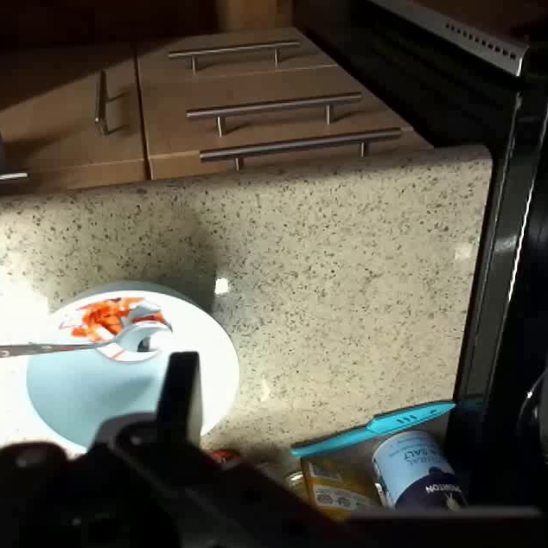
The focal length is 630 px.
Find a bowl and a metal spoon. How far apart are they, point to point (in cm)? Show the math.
Bowl: pixel (91, 387), depth: about 60.1 cm
Metal spoon: pixel (133, 340), depth: about 58.5 cm
Gap in the image plane: about 6.3 cm
Depth gap = 60.1 - 58.5 = 1.6 cm
Distance = sqrt(gap in the image plane^2 + depth gap^2) = sqrt(6.3^2 + 1.6^2) = 6.5 cm
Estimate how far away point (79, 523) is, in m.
0.112
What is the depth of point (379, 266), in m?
0.613
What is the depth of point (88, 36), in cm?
120.3
